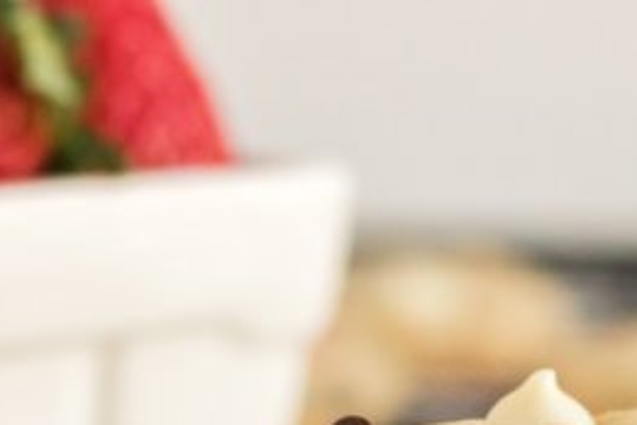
[request] What's the camera's distance to the blurred cookie in background near (433, 335)?
A: 46.2 centimeters
B: 88.9 centimeters
[reply] B: 88.9 centimeters
